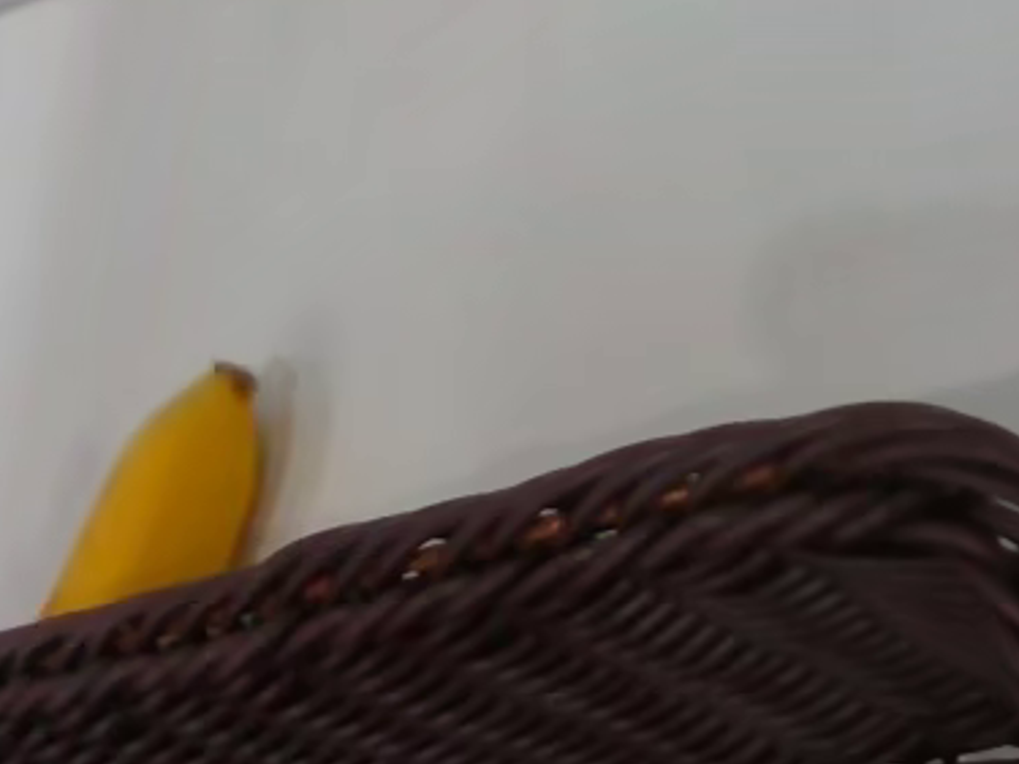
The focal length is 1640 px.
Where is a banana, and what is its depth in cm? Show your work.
Location: (167, 526)
Edge pixels: (112, 476), (240, 542)
Size in the image = sqrt((240 - 112)**2 + (542 - 476)**2) = 144 px
Real size ~ 3.8 cm
Depth = focal length * real size / size in the image = 1640 * 3.8 / 144 = 43.3 cm
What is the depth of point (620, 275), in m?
0.410
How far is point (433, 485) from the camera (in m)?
0.429
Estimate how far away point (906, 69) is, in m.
0.377
